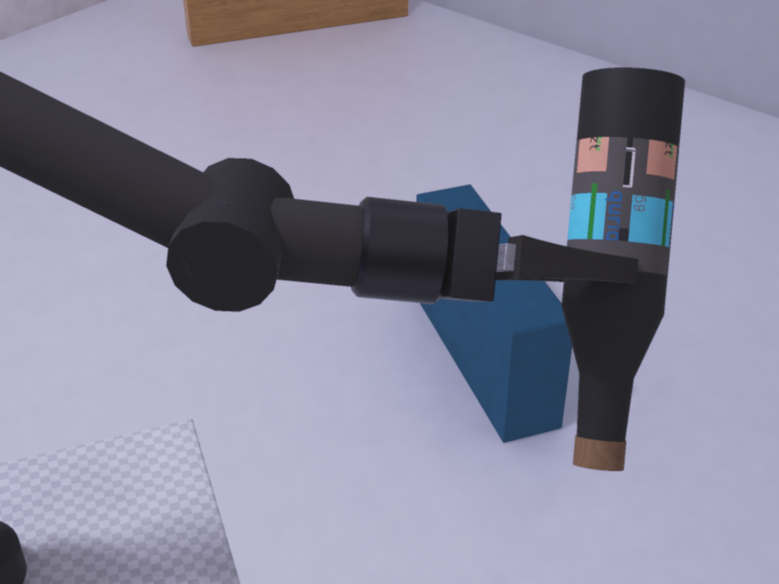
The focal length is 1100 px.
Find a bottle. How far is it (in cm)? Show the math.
Pixel: (625, 226)
Edge pixels: (598, 470), (634, 67)
Size in pixels = √((634 - 598)² + (470 - 67)²) = 405 px
Real size ≈ 23.1 cm
Depth = focal length × real size / size in pixels = 1100 × 23.1 / 405 = 62.7 cm
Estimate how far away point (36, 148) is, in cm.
58.3
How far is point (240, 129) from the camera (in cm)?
293.3
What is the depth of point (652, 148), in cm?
62.5
